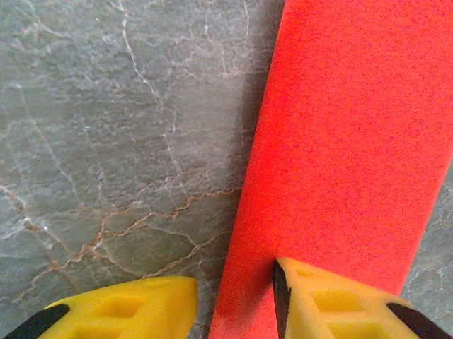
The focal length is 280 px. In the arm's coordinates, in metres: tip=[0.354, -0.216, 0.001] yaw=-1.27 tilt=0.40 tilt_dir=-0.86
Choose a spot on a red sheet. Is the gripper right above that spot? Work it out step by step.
Red sheet: pixel (351, 152)
Where the gripper would land: (226, 273)
Offset right in the image ~ 0.043 m
Offset up in the image ~ 0.038 m
Image right, in the arm's axes = (cos(yaw), sin(yaw)) = (cos(-1.27), sin(-1.27)) = (0.296, -0.955)
Image up, in the arm's axes = (-sin(yaw), cos(yaw)) = (0.955, 0.296)
Move = offset right * image right + offset up * image up = 0.043 * (0.296, -0.955) + 0.038 * (0.955, 0.296) = (0.049, -0.030) m
New position = tip + move = (0.354, -0.216) + (0.049, -0.030) = (0.403, -0.246) m
Distance to move = sqrt(0.049**2 + (-0.030)**2) = 0.057 m
Lined up (within 0.02 m)? 0.057 >= 0.02, so no
